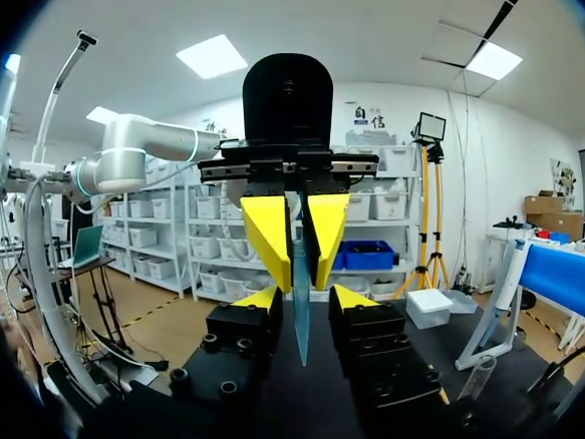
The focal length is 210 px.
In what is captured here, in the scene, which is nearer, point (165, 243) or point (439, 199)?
point (439, 199)

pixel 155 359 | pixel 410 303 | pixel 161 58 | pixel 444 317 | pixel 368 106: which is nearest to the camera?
pixel 444 317

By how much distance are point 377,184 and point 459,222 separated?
3.835 feet

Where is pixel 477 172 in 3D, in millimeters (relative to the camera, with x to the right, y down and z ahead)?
(2294, -559, 1845)

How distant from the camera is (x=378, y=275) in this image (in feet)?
6.883

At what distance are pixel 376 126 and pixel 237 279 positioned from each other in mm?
2300

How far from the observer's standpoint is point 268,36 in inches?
54.62

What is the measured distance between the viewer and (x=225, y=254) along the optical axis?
2.090 meters

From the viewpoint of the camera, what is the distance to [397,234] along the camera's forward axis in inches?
84.39

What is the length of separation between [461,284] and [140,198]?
4762mm

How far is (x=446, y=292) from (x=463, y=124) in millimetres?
2557

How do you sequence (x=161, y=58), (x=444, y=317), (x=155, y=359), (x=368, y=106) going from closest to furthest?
(x=444, y=317) < (x=155, y=359) < (x=161, y=58) < (x=368, y=106)

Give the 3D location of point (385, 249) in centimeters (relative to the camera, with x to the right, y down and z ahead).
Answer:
(87.7, 28.7, 185.5)

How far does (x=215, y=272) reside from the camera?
91.95 inches

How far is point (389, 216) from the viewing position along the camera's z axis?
5.369 feet

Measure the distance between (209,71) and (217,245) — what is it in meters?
1.970

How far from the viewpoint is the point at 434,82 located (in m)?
1.771

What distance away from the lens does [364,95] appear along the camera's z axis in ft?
6.997

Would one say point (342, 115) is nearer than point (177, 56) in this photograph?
No

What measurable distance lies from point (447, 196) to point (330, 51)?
2.065m

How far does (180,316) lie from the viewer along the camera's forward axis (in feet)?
5.940

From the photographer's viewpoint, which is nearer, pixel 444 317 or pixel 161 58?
pixel 444 317

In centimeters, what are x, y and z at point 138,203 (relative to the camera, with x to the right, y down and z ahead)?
(-213.5, -18.5, 236.5)
